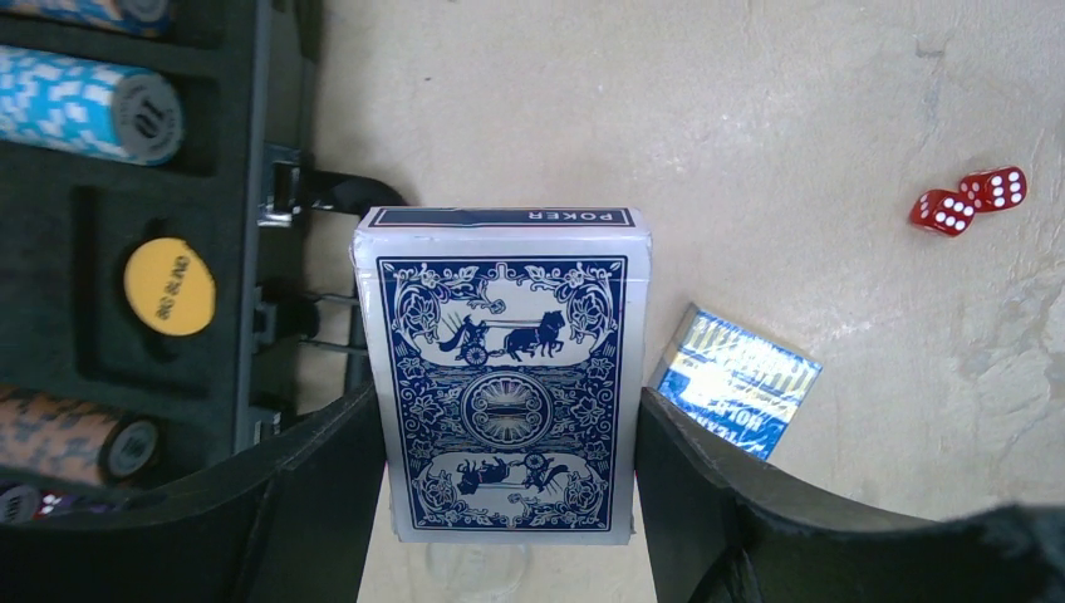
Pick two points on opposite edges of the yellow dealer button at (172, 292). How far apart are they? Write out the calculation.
Physical span ≈ 4.7 cm
Edge pixels: (142, 247), (198, 330)
Span in the image = √((198 - 142)² + (330 - 247)²) = 100 px
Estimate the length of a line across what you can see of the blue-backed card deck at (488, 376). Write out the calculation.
Physical span ≈ 6.4 cm
Edge pixels: (374, 376), (641, 376)
Span in the image = 641 - 374 = 267 px
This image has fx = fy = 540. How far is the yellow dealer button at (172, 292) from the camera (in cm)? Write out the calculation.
Depth = focal length · physical span / span in the image = 540 · 4.7 / 100 = 25.4 cm
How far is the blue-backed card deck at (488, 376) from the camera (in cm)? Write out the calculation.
Depth = focal length · physical span / span in the image = 540 · 6.4 / 267 = 12.9 cm
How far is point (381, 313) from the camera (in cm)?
12.5
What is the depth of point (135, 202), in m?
0.24
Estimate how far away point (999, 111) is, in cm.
24.5
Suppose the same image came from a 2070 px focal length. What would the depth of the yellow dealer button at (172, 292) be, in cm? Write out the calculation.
Depth = focal length · physical span / span in the image = 2070 · 4.7 / 100 = 97.3 cm
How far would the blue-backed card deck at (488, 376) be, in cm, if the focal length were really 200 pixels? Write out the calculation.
Depth = focal length · physical span / span in the image = 200 · 6.4 / 267 = 4.8 cm
